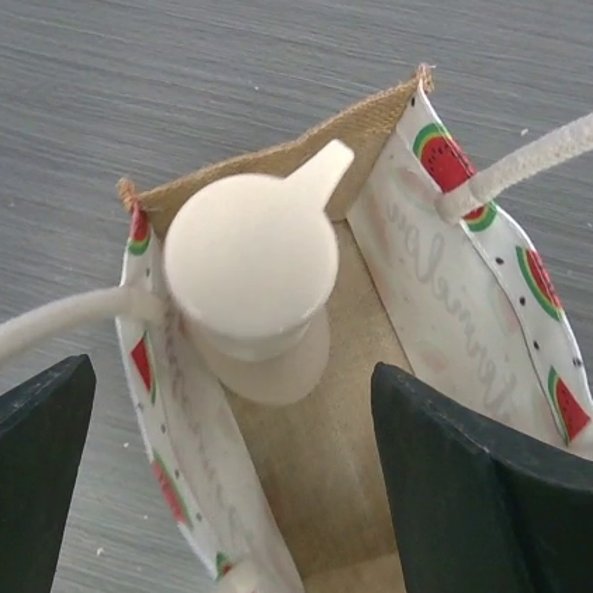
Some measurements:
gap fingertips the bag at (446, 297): 17.2 cm
